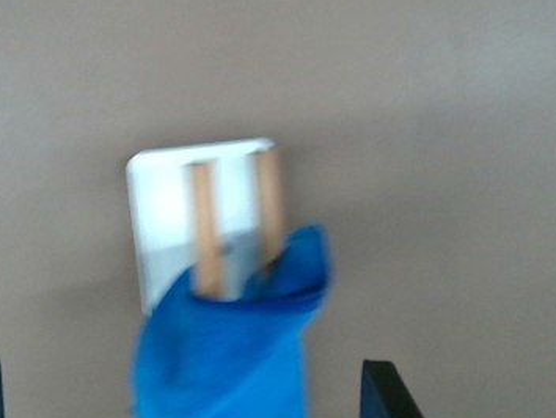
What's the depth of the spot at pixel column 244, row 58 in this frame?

45 centimeters.

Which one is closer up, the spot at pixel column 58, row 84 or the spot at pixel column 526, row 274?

The spot at pixel column 58, row 84.

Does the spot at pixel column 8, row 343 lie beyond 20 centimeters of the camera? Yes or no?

Yes.

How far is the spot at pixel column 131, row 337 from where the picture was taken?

45 centimeters.

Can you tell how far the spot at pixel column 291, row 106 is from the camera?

46 centimeters.

